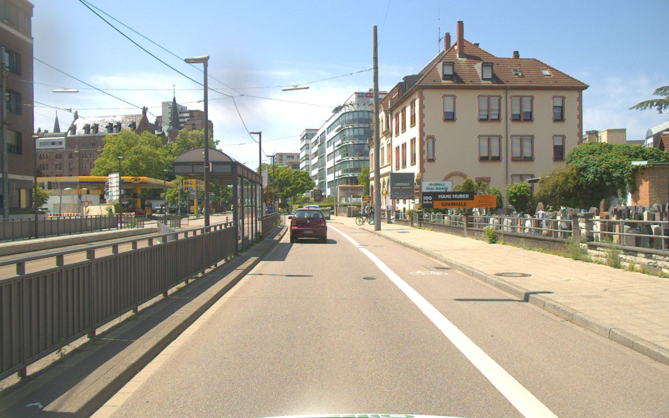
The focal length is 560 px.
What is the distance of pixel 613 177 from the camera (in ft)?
109

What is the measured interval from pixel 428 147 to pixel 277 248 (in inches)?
1190

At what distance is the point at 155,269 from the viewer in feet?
27.0

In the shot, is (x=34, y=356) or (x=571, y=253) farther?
(x=571, y=253)

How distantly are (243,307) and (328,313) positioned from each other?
1377mm

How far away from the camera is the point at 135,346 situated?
591 centimetres

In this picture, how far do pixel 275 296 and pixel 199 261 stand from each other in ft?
7.13

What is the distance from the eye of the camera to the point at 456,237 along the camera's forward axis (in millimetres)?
25142

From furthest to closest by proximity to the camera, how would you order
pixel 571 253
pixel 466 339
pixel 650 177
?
pixel 650 177, pixel 571 253, pixel 466 339

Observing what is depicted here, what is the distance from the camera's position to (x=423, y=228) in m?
33.9

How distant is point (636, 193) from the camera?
105 ft

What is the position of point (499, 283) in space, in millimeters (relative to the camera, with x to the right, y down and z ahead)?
(3186, 1485, 11267)

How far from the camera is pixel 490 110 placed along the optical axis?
49.7m

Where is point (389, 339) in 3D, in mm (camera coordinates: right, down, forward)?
(584, 1524, 6721)

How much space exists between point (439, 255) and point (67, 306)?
13.0 m

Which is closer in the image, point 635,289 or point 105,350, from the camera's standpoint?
point 105,350

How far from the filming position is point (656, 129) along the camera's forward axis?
6328 centimetres

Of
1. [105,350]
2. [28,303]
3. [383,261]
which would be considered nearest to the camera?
[28,303]

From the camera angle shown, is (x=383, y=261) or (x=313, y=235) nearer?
(x=383, y=261)

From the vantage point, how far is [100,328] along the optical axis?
20.2 ft

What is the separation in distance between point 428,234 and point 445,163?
21.1 metres

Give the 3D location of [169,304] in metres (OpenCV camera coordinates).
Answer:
(-2.57, 1.42, 8.46)

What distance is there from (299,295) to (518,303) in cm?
373
